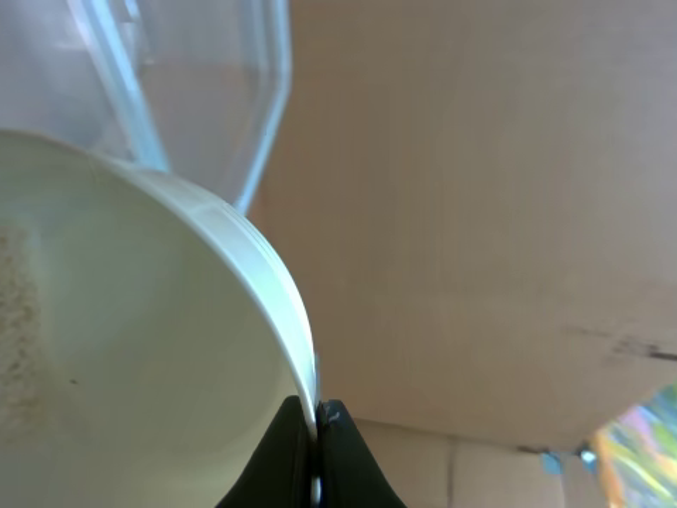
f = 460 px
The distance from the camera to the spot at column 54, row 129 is 9.0 inches.
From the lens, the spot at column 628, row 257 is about 26.6 inches away.
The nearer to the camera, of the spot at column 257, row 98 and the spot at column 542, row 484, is the spot at column 257, row 98.
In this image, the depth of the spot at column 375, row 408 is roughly 49.0 inches.
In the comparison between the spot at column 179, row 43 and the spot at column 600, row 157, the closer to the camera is the spot at column 179, row 43.
